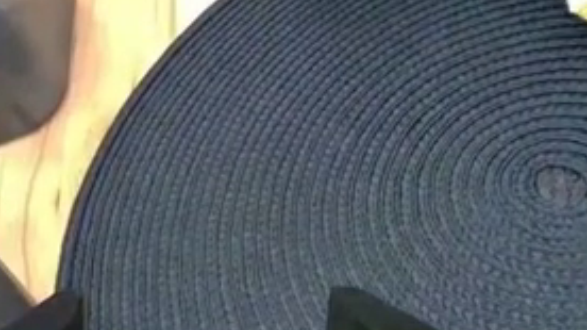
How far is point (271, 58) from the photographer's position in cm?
32.4

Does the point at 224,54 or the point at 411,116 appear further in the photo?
the point at 224,54

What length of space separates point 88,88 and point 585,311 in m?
0.250

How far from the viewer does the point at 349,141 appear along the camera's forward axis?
283mm

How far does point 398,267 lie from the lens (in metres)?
0.246

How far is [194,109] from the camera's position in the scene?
0.319m

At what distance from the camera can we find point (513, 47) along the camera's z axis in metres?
0.289

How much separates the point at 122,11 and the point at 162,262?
0.177 meters

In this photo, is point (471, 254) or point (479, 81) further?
point (479, 81)

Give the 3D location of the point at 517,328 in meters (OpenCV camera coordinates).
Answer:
(0.066, 0.050, 0.224)

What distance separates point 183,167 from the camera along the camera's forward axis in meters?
0.301

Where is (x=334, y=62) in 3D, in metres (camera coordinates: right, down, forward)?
(0.016, -0.044, 0.310)

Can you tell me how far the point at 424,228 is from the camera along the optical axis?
252mm

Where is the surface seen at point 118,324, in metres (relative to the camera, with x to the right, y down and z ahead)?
(-0.069, 0.063, 0.261)

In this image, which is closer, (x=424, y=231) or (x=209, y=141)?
(x=424, y=231)

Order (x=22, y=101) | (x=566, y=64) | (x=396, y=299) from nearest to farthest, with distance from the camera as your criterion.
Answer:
(x=396, y=299) < (x=566, y=64) < (x=22, y=101)

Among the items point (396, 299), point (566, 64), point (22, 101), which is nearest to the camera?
point (396, 299)

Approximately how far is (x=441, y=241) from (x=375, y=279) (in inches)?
1.00

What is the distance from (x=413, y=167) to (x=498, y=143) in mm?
29

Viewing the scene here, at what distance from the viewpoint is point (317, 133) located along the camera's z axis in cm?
29.0

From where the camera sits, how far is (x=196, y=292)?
0.261 meters

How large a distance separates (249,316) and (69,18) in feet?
0.744

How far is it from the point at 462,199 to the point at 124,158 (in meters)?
0.149
